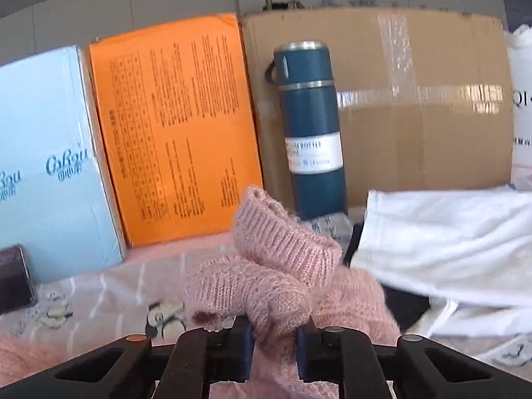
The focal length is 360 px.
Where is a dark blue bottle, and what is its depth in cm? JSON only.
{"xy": [305, 83], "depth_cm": 36.4}
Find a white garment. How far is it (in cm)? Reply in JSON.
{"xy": [502, 263], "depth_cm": 24.4}
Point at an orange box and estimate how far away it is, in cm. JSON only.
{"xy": [173, 98], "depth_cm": 42.1}
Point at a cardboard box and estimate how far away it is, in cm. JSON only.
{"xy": [423, 81], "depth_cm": 44.3}
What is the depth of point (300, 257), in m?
0.14
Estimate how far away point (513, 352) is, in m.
0.18
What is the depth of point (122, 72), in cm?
40.0
